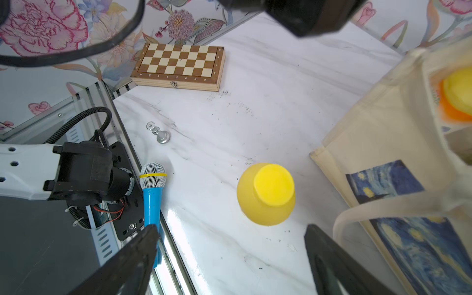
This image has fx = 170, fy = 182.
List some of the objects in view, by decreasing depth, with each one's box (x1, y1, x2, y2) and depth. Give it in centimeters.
- clear chess piece: [146, 121, 171, 144], 38.3 cm
- yellow cup: [237, 163, 295, 226], 11.4 cm

